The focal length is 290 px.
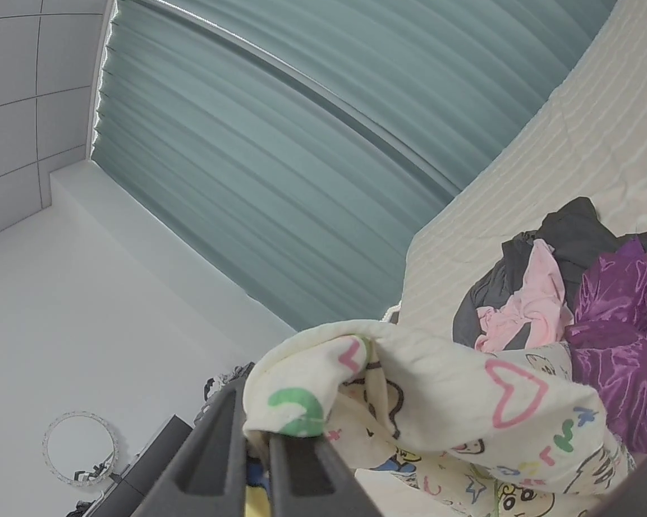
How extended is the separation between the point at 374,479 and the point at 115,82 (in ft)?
8.761

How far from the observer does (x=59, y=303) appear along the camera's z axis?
1.611m

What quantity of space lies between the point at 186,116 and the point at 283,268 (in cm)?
126.1

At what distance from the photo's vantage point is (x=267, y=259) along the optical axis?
208.3cm

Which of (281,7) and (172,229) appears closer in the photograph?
(281,7)

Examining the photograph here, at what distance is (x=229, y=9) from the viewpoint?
3.885 feet

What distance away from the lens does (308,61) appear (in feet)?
4.221

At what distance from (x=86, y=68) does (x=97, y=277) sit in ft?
5.636

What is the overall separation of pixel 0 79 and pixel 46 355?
6.300 ft

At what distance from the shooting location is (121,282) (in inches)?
79.88

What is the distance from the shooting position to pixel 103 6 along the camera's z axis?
1175 millimetres

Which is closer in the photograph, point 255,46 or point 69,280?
point 255,46

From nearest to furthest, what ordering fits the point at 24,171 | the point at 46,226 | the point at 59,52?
1. the point at 59,52
2. the point at 24,171
3. the point at 46,226

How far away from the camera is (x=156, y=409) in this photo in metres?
1.703

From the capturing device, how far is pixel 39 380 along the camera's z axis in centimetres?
126.8

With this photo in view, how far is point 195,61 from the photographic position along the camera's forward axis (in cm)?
139.9

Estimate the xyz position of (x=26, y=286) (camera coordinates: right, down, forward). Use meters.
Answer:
(-2.246, 0.278, 1.489)

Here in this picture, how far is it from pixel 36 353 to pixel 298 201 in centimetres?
212.3

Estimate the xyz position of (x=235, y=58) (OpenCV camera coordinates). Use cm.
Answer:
(-43.9, -112.0, 134.7)

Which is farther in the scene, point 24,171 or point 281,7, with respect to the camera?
point 24,171

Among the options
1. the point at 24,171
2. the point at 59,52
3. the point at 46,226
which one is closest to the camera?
the point at 59,52

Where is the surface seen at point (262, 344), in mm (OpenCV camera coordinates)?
(-442, 656, 2131)

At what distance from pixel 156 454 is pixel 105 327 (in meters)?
1.052
